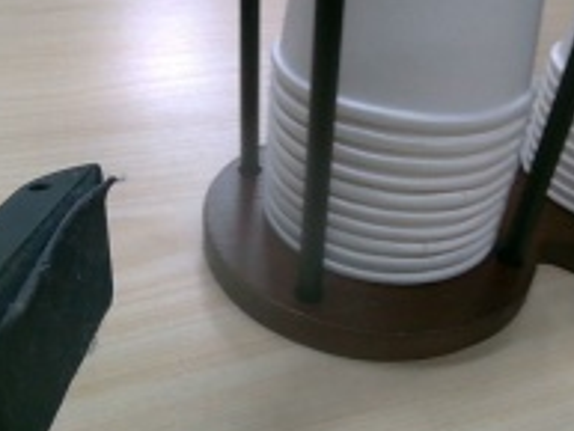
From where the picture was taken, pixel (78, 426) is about 0.155 meters away.
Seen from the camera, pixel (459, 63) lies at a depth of 0.150 meters.
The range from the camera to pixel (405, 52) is 0.149 meters.
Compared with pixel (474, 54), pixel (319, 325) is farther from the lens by 0.024 meters.
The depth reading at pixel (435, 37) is 0.147 meters.
